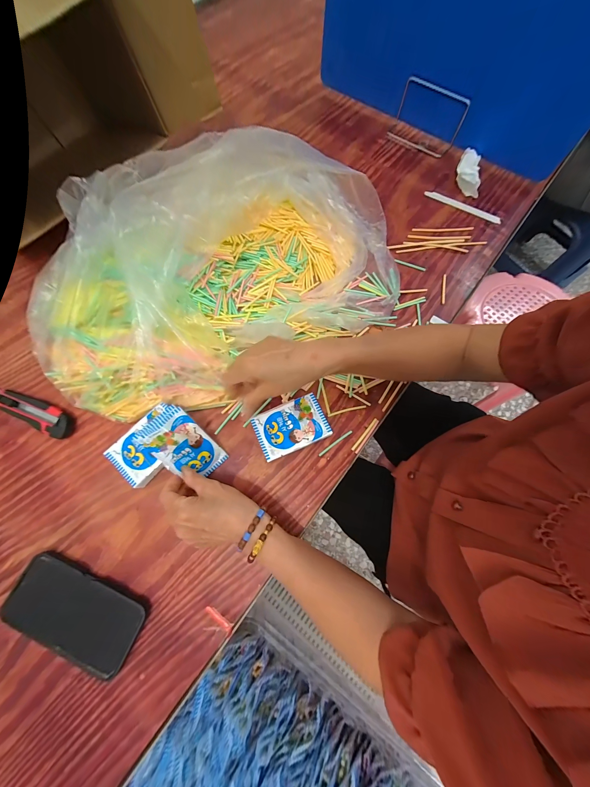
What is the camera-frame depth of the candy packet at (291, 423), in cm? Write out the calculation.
Opposite edges: (258, 441), (324, 414)
Real span parallel to the image plane ≈ 10.9 cm
Apparent span = √((324 - 258)² + (441 - 414)²) = 71 px
Focal length ≈ 250 px
Distance = focal length × real span / apparent span = 250 × 10.9 / 71 = 38.4 cm
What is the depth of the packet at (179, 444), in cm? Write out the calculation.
Opposite edges: (161, 428), (209, 474)
Real span parallel to the image plane ≈ 9.2 cm
Apparent span = √((209 - 161)² + (474 - 428)²) = 66 px
Distance = focal length × real span / apparent span = 250 × 9.2 / 66 = 34.8 cm
